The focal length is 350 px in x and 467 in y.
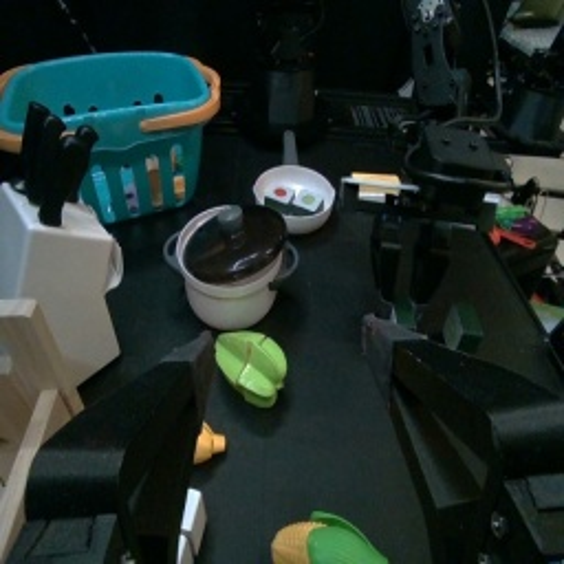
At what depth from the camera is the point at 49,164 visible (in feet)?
0.86

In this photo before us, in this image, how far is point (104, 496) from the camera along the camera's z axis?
0.06 metres

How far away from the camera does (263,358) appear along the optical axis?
0.32 meters

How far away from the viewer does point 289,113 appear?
64.0cm

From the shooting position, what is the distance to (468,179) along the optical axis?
0.28m

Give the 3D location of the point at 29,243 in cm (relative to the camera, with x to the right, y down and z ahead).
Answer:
(-19.6, -2.4, 26.4)

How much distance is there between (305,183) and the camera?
1.809 feet

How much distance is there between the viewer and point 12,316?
22.7cm

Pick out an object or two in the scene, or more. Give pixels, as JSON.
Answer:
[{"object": "knife block", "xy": [56, 243]}, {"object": "lidded pot", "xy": [232, 247]}, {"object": "small white bowl", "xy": [294, 194]}]

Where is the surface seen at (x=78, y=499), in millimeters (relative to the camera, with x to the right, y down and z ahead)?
(-35, 27, 58)

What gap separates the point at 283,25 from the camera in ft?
1.94
